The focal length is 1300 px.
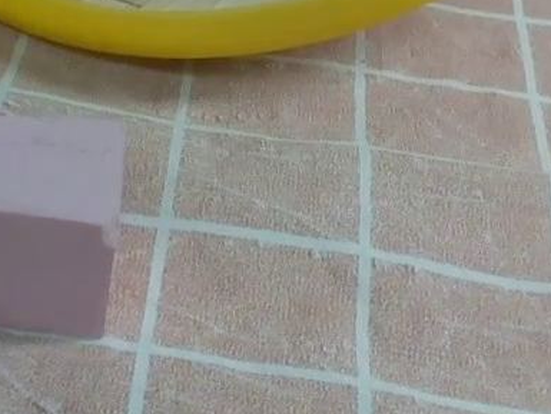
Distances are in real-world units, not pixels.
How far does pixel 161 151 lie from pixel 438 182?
71mm

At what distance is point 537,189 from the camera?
1.134ft

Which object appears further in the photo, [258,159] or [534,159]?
[534,159]

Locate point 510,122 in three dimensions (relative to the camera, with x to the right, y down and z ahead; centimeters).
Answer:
(6.3, -2.3, 36.9)

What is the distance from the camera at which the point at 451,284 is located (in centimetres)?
31.6

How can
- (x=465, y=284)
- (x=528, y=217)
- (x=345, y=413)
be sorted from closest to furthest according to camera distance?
(x=345, y=413)
(x=465, y=284)
(x=528, y=217)

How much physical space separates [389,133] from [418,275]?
5.7cm

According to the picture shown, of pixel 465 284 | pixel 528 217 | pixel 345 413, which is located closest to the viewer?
pixel 345 413

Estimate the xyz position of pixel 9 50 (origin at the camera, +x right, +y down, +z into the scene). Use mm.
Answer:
(-73, -44, 355)

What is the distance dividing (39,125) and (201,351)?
2.42 inches

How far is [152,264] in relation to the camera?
306 millimetres

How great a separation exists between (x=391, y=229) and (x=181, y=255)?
0.053 m

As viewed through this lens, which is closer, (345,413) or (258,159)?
(345,413)

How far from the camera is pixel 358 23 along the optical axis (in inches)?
13.64

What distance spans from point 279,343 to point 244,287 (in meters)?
0.019

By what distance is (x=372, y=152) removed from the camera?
345 millimetres

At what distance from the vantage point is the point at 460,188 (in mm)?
341

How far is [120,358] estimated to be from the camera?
0.282 m

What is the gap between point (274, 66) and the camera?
1.221 feet

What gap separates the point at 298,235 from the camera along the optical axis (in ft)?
1.043

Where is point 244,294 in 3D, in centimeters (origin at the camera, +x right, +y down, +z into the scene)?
(-0.7, 2.0, 30.4)
